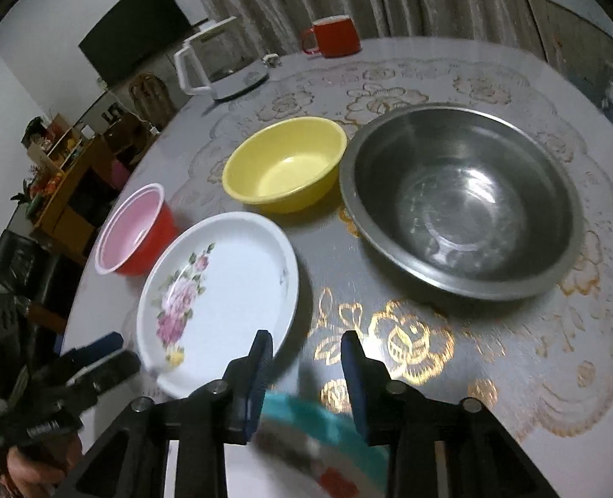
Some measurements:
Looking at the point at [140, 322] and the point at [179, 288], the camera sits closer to the point at [140, 322].
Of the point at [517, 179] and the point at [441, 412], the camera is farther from the point at [517, 179].
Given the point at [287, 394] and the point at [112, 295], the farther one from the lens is the point at [112, 295].
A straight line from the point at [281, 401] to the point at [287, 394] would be 2.0 centimetres long.
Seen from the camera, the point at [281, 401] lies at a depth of 13.0 centimetres.
